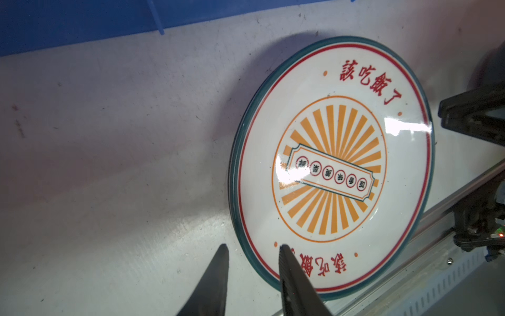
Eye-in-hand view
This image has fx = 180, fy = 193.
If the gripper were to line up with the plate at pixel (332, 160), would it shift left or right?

For the plate at pixel (332, 160), it's right.

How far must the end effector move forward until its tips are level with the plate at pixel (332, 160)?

7.5 centimeters forward.

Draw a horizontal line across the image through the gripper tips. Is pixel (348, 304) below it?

Yes.

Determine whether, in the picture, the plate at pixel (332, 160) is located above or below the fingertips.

In the picture, the plate at pixel (332, 160) is above the fingertips.

